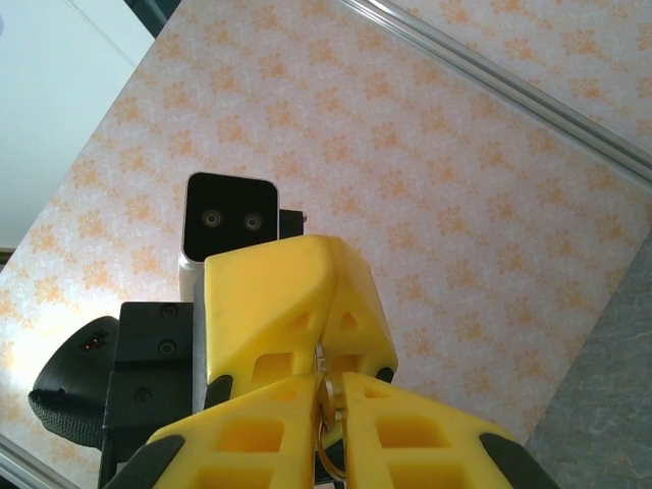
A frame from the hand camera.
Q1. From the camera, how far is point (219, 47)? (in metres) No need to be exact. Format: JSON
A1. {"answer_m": 0.74}

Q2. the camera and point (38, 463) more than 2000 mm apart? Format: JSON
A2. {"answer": false}

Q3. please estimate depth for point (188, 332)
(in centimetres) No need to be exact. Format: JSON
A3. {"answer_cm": 15}

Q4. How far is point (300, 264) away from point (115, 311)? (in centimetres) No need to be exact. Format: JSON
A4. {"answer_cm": 73}

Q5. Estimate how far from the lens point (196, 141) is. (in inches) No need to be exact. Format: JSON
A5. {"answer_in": 29}

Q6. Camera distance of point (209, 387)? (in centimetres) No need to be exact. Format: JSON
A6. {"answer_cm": 9}

